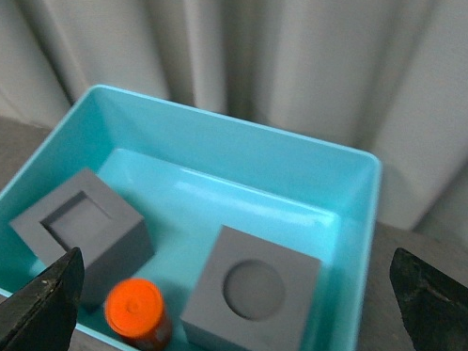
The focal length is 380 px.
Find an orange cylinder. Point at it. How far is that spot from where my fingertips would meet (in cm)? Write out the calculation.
Where the fingertips would meet: pixel (228, 258), depth: about 10.0 cm
Orange cylinder: pixel (136, 315), depth: about 28.8 cm
Forward = object depth - fingertip depth = 28.8 - 10.0 = 18.8 cm
Right of the fingertips: about -5.6 cm
Down from the fingertips: about 8.7 cm
Straight-line distance = sqrt(forward^2 + right^2 + down^2) = sqrt(18.8^2 + (-5.6)^2 + 8.7^2) = 21.5 cm
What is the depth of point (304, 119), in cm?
37.3
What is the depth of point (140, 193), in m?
0.458
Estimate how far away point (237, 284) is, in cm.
31.2
